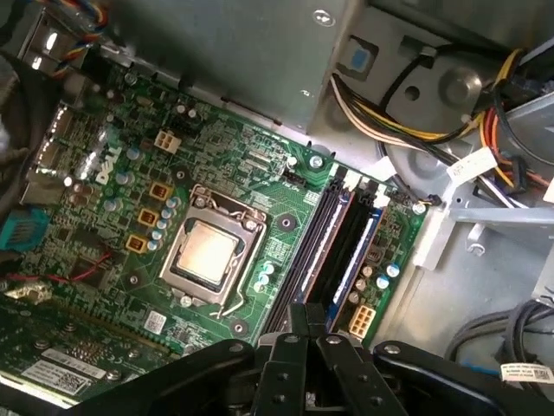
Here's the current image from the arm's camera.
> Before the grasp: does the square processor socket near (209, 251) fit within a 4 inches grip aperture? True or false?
true
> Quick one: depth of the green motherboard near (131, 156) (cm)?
~21.4 centimetres
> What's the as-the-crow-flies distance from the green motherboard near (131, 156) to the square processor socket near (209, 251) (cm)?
~7.7 centimetres
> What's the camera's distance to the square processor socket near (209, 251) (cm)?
~21.7 centimetres
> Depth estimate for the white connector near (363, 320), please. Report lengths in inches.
~8.3 inches
